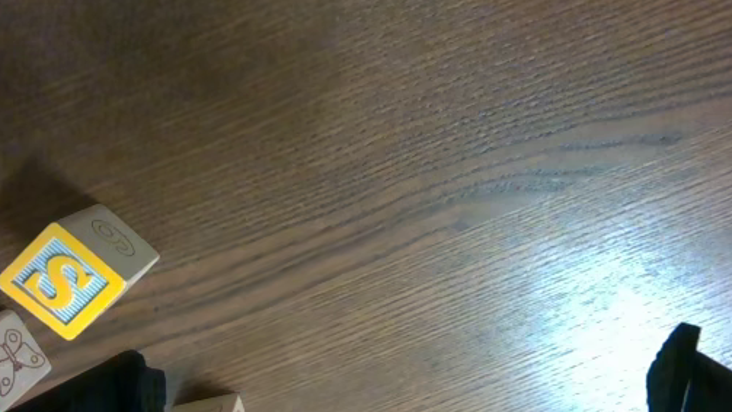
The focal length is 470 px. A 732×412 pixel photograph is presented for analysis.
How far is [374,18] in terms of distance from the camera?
17.5 centimetres

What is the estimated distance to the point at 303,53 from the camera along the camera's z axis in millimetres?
176

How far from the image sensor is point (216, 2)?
17.1 cm

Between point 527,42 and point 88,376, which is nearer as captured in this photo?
point 88,376

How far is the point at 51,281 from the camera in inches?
6.19

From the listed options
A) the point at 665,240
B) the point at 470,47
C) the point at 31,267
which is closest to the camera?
the point at 31,267

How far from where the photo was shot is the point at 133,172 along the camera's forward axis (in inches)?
7.15

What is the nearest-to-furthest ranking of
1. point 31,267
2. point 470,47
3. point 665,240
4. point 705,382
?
point 705,382, point 31,267, point 470,47, point 665,240

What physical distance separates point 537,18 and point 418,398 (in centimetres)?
16.6

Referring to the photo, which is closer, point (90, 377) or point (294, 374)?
point (90, 377)

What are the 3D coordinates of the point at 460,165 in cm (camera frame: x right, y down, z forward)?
(3.8, -1.6, 18.8)

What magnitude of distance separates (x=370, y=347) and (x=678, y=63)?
0.172m

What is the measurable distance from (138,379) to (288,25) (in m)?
0.131

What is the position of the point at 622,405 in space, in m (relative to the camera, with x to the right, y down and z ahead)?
(0.120, 0.094, 0.216)

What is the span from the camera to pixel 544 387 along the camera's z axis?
0.211 m

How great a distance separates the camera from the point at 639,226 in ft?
0.647

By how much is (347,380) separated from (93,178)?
5.14 inches

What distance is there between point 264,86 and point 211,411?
0.132 meters

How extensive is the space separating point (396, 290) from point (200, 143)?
97 millimetres

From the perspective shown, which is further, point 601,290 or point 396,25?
point 601,290

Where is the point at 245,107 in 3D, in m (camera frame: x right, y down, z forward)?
(-0.045, -0.037, 0.179)

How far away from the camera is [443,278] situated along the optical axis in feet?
0.648

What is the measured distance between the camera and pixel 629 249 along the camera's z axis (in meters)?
0.199
